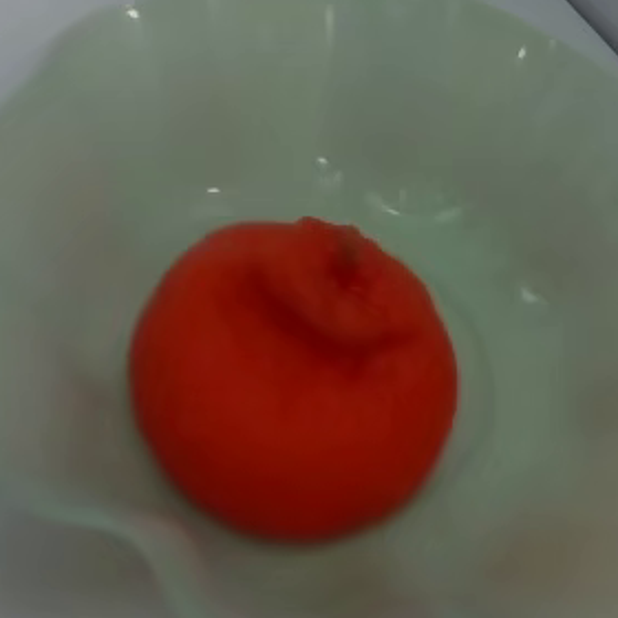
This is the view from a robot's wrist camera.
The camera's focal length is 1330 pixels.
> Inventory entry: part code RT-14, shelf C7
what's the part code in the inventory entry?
The part code is RT-14.
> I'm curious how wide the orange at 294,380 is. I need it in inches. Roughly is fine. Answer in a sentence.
It's about 3 inches across.
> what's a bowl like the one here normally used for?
It's normally used for holding or serving food.
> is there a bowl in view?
Yes, there's a pale green bowl in view.
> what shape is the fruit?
It's roughly round, with a bumpy, dented top.
